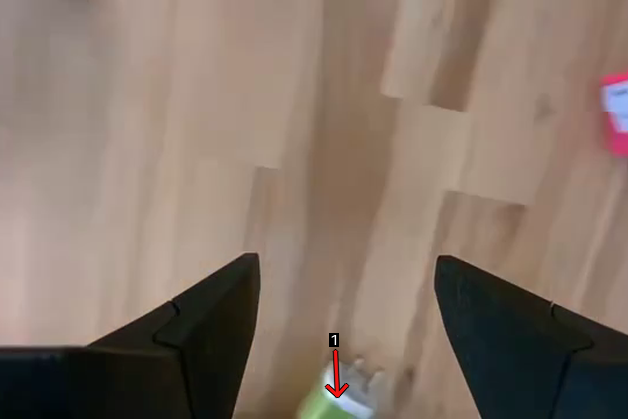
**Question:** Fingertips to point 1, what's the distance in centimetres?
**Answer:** 11.0 cm

